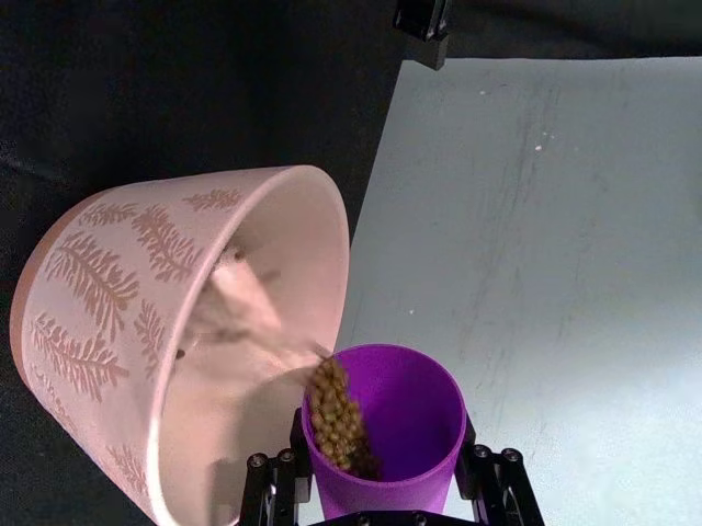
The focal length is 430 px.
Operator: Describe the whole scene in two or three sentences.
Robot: A black gripper holds a purple cup tilted so that small, round, greenish-brown pieces pour out of it into a pink pot with a leaf pattern. The pot is tipped towards the camera in this view, and the falling pieces are blurred by motion. Behind them are a black surface and a plain grey panel with some scuffs.
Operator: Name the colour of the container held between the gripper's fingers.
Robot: Bright purple
Operator: What's the z-distance of the bowl at [122, 274] from the camera? No need to be exact.
Robot: 11 cm
Operator: Tell me the distance between the camera and the surface at [352, 121]. No need to be exact.
Robot: 39 cm
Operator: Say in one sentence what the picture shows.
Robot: A gripper is pouring small round bean-like pieces from a cup into a larger leaf-patterned pot.
